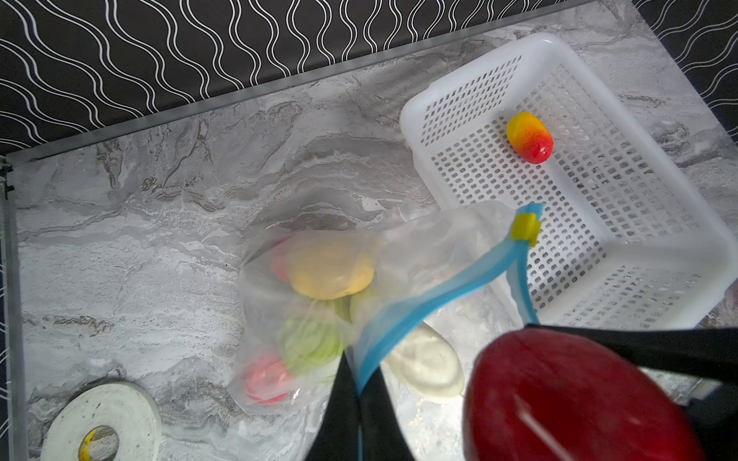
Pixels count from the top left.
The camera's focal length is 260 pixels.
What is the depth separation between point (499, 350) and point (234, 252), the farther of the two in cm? 26.7 centimetres
